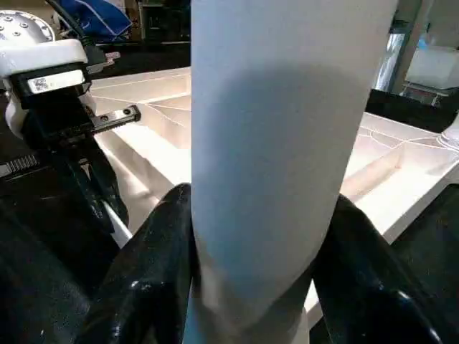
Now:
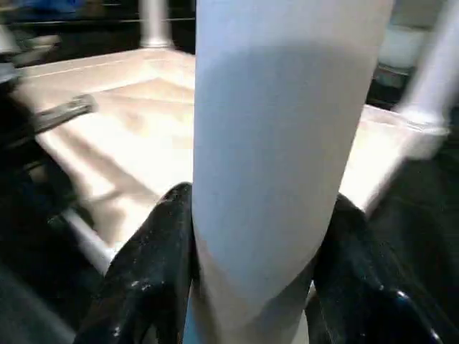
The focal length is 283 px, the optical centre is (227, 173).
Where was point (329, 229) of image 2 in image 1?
on the gripper
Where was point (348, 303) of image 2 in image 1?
on the gripper
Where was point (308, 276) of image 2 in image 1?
on the gripper
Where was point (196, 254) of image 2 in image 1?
on the gripper
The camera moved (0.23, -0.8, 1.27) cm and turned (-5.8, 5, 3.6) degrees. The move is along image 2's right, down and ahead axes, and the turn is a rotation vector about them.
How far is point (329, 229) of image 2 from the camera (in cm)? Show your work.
In image 1: it moves with the camera, so can't triangulate
Depth ≈ 7.1 cm
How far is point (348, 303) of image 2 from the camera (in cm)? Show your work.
In image 1: it moves with the camera, so can't triangulate
Depth ≈ 6.0 cm
